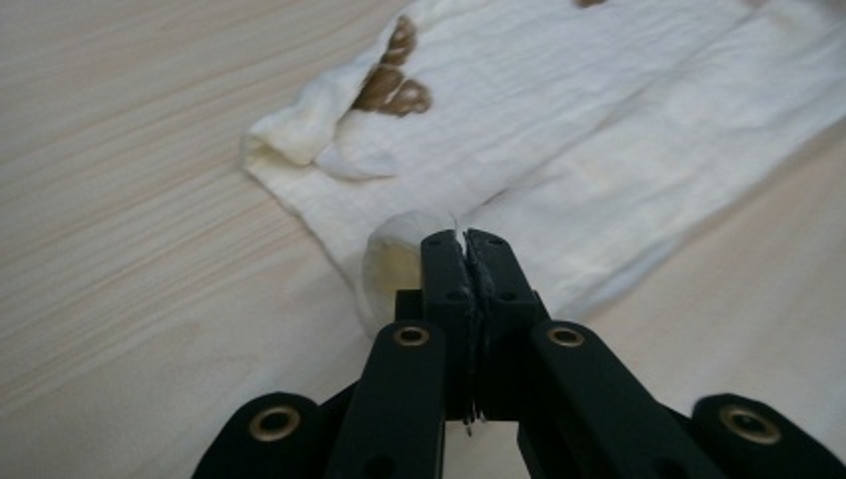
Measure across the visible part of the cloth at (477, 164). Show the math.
Actual span ≈ 23.4 cm
Edge pixels: (246, 164), (779, 164)
Span in the image = 779 - 246 = 533 px
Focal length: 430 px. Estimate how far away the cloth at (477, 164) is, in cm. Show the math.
Depth = focal length · actual span / span in the image = 430 · 23.4 / 533 = 18.9 cm
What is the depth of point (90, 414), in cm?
12.8
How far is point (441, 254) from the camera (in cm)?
9.7
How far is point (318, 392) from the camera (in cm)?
13.4
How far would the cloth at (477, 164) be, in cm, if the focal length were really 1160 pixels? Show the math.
Depth = focal length · actual span / span in the image = 1160 · 23.4 / 533 = 50.9 cm
